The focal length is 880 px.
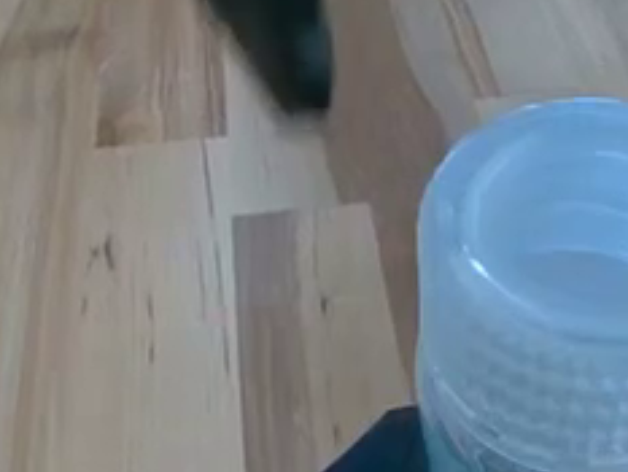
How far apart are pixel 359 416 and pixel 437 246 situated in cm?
16.2

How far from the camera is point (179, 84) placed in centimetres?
33.2

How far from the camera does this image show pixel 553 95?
1.036ft

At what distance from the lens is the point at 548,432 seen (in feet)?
0.238

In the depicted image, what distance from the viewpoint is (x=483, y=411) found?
2.99 inches

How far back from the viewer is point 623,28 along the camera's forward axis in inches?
13.42

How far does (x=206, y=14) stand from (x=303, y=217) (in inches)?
4.67

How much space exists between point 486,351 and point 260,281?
195 mm

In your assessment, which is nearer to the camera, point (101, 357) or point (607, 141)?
point (607, 141)

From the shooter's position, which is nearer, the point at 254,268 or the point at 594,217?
the point at 594,217

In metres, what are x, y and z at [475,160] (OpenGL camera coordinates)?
(0.015, 0.007, -0.078)

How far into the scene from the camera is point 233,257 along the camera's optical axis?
0.273 m

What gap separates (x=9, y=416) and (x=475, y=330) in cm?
19.4

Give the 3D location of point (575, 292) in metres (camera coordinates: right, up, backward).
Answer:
(0.021, -0.005, -0.069)

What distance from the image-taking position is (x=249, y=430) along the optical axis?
9.05 inches

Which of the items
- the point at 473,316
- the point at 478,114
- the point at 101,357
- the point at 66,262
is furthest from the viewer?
the point at 478,114

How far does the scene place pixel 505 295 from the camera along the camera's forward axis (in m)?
0.069

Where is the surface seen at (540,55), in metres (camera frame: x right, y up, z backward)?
(0.088, 0.070, -0.333)

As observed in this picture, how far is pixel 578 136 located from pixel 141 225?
0.722 feet

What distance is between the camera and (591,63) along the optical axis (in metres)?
0.327

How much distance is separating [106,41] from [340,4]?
9.0 cm

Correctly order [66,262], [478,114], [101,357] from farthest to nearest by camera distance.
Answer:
[478,114], [66,262], [101,357]

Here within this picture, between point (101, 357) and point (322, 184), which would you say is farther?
point (322, 184)
